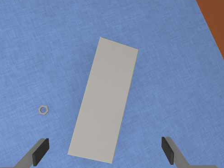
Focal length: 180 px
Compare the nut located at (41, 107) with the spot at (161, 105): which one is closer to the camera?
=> The nut located at (41, 107).
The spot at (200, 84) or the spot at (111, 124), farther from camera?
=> The spot at (200, 84).
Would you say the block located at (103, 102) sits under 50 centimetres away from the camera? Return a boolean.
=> True
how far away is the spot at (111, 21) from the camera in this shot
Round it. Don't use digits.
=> Thirty-one centimetres.
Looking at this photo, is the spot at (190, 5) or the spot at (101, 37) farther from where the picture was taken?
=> The spot at (190, 5).
